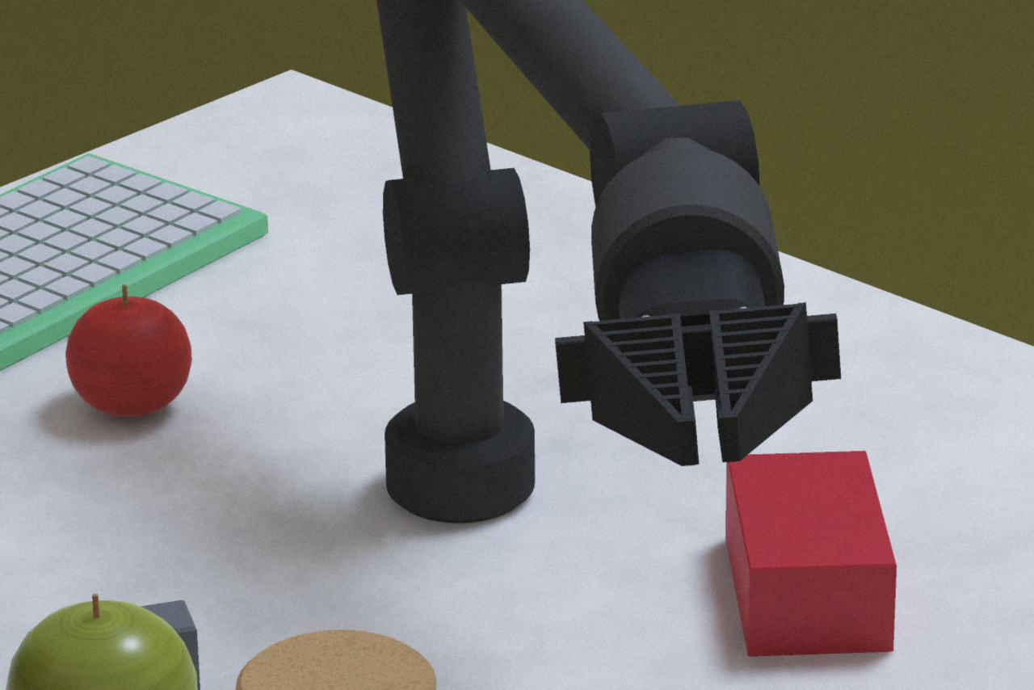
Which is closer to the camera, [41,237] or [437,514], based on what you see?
[437,514]

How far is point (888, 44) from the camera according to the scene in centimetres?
424.5

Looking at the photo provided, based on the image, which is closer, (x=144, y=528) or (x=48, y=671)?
(x=48, y=671)

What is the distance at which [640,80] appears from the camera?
156.7 cm

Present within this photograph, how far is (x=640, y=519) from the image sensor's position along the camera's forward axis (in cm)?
176.3

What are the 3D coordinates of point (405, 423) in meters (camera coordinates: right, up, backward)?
(-0.051, -0.036, -1.774)

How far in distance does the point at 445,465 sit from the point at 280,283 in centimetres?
27.1

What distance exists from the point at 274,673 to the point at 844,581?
0.342 meters

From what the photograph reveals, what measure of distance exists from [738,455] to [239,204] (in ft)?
2.595

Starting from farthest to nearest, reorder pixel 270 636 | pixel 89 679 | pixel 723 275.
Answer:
pixel 270 636 → pixel 89 679 → pixel 723 275

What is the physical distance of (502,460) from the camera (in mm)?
1750

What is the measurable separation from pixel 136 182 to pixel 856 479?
0.520m

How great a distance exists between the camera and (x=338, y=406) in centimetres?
186.5

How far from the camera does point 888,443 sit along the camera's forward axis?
182.5 centimetres

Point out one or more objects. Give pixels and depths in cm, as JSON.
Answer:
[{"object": "box", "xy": [809, 554], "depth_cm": 164.6}]

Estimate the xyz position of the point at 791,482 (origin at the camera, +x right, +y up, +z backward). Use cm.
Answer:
(12.1, -6.1, -170.2)

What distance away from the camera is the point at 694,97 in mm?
4120

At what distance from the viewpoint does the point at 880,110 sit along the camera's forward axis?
4.084 meters
